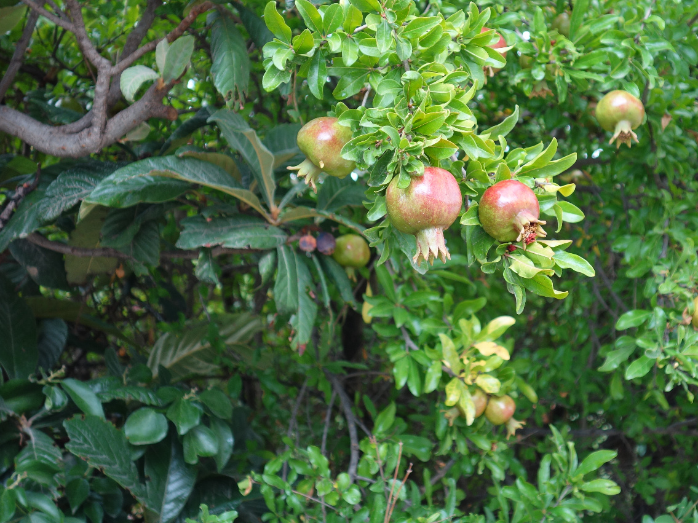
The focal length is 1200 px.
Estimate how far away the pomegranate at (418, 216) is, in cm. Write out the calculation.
Edges: (426, 166), (426, 260)
Physical span ≈ 9.9 cm
Span in the image = 260 - 166 = 94 px
Distance from the camera = focal length × physical span / span in the image = 1200 × 9.9 / 94 = 126.4 cm
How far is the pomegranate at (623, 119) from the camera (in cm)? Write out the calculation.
Edges: (618, 89), (618, 148)
Physical span ≈ 8.4 cm
Span in the image = 148 - 89 = 59 px
Distance from the camera = focal length × physical span / span in the image = 1200 × 8.4 / 59 = 170.8 cm
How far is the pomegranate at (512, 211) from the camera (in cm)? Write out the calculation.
Edges: (480, 222), (545, 222)
Physical span ≈ 7.0 cm
Span in the image = 545 - 480 = 65 px
Distance from the camera = focal length × physical span / span in the image = 1200 × 7.0 / 65 = 129.2 cm
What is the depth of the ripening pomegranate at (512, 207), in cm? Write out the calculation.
Edges: (480, 222), (545, 222)
Physical span ≈ 7.0 cm
Span in the image = 545 - 480 = 65 px
Distance from the camera = focal length × physical span / span in the image = 1200 × 7.0 / 65 = 129.2 cm
